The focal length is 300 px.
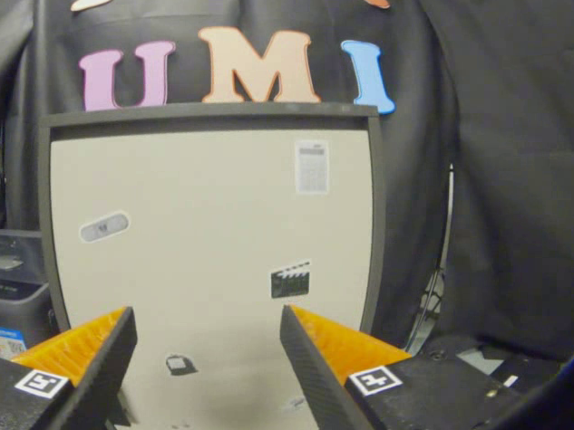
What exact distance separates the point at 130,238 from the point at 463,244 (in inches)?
32.04

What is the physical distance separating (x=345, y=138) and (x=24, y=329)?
0.40 meters

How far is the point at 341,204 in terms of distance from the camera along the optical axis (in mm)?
262

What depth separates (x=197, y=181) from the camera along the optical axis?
8.75 inches

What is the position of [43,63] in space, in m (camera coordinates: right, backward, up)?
(-0.511, -0.402, 0.381)

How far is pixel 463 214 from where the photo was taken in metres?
0.71

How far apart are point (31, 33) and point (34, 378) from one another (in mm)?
806

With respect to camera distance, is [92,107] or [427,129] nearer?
[92,107]

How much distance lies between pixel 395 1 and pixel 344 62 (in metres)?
0.41

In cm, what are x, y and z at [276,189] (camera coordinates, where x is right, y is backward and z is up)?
(-0.9, -24.2, 2.4)

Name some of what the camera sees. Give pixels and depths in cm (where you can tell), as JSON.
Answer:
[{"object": "black cloth wall", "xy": [526, 169]}, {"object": "raised washing machine lid", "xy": [214, 251], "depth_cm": 23.3}]

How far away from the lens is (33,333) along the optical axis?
0.21 m

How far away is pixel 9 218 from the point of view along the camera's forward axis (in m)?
0.43

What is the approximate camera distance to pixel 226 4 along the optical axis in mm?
475

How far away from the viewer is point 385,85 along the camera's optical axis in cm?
60.8

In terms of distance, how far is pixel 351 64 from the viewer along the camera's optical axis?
22.36 inches

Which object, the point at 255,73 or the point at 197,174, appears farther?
the point at 255,73

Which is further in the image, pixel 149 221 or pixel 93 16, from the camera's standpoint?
pixel 93 16
